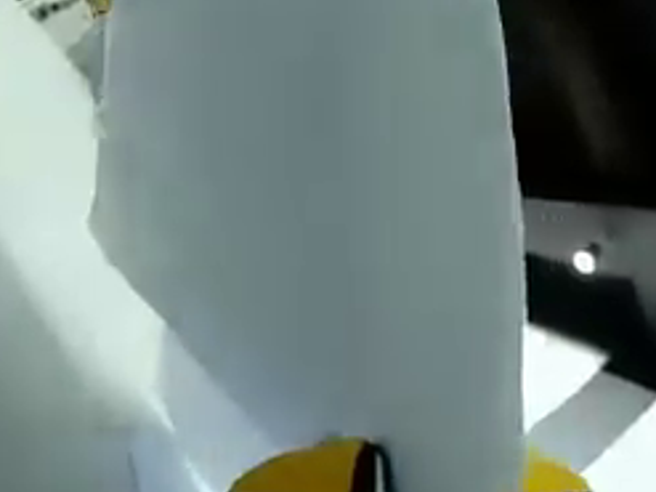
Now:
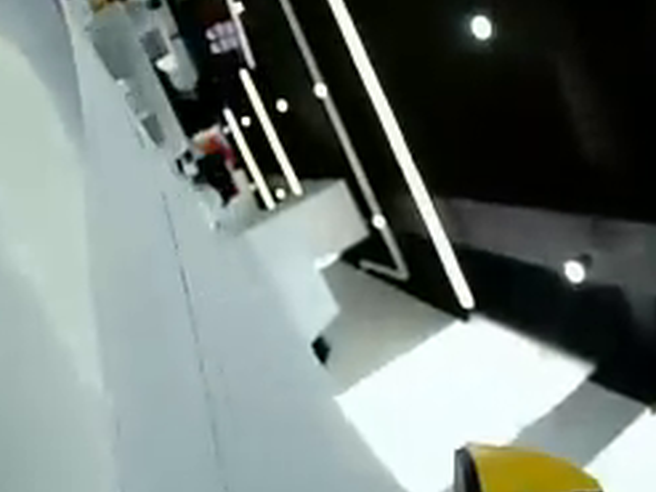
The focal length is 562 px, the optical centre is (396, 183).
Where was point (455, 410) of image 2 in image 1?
hidden
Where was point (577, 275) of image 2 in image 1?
[587, 265]
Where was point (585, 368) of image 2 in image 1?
[599, 358]
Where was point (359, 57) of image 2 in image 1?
hidden
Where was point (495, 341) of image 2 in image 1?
hidden
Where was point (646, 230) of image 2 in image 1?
[654, 218]
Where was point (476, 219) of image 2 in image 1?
hidden
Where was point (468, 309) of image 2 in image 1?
hidden
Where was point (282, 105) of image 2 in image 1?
hidden
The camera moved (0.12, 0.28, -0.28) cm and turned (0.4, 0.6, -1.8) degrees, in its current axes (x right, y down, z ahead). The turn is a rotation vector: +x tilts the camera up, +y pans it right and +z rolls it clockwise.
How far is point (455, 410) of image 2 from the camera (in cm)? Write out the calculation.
In image 1: hidden, so can't triangulate
Depth ≈ 384.1 cm
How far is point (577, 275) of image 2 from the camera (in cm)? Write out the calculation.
In image 1: (587, 265)
Lens distortion: too large to triangulate
Depth ≈ 323.8 cm
